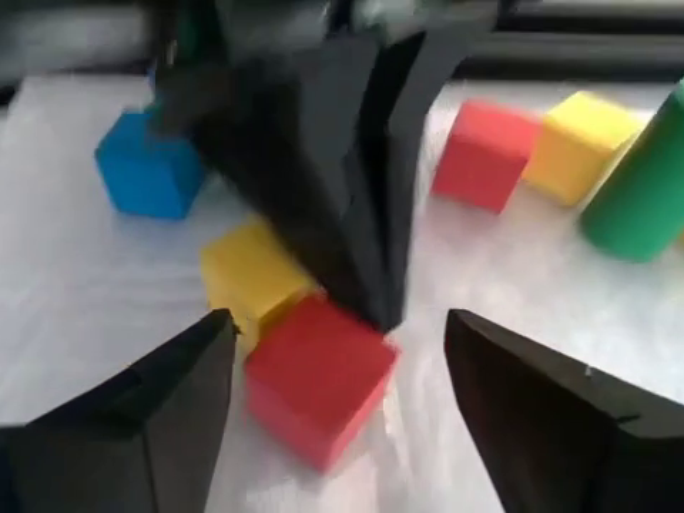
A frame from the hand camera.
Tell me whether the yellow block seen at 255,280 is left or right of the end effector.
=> Left
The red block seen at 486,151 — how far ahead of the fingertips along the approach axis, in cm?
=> 8.3 cm
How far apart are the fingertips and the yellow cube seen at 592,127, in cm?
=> 14.4 cm
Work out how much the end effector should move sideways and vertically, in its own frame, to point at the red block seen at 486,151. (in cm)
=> 6.3 cm to the right; 3.1 cm up
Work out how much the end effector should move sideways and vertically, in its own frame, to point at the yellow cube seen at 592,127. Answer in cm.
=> 10.6 cm to the right; 4.0 cm up
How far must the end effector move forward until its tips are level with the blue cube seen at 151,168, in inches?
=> 2.6 in
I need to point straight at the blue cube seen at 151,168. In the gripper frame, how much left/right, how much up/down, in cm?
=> 5.9 cm to the left; 2.7 cm up
